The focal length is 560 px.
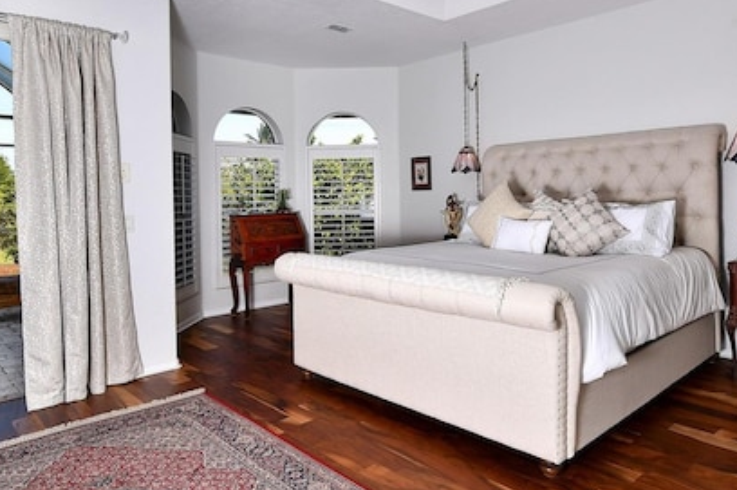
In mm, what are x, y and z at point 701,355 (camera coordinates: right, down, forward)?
(2246, 740, 3828)

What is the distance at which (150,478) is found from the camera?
8.19 feet

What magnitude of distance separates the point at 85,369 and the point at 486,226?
3.08m

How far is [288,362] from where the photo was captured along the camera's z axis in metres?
4.24

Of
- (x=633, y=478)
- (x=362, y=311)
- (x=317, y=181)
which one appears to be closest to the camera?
(x=633, y=478)

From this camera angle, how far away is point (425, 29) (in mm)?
5036

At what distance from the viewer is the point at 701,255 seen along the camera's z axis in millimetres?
3882

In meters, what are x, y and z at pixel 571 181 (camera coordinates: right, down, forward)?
(1.75, -0.55, 4.81)

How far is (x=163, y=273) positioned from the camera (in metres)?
4.05

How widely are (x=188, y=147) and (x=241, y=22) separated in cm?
141

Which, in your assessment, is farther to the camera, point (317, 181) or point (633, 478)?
point (317, 181)

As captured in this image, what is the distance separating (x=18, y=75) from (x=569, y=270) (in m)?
3.41

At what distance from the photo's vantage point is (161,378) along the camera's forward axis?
3873 millimetres

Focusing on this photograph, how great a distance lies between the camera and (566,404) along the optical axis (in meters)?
2.45

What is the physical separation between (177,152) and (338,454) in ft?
11.9

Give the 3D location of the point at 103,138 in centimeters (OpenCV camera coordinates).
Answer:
(-175, -70, 360)

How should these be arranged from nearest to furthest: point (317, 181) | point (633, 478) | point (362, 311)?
point (633, 478)
point (362, 311)
point (317, 181)

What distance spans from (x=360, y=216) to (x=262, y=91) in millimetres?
1830

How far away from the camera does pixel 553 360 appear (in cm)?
240

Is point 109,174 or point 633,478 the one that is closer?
point 633,478

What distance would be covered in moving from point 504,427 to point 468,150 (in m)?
3.35

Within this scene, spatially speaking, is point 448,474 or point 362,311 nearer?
point 448,474

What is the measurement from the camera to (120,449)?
2.79 metres
